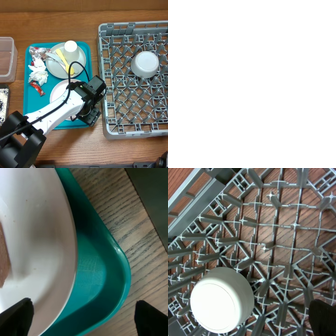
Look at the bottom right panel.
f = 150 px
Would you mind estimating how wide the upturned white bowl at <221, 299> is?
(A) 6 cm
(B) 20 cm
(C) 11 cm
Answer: (C) 11 cm
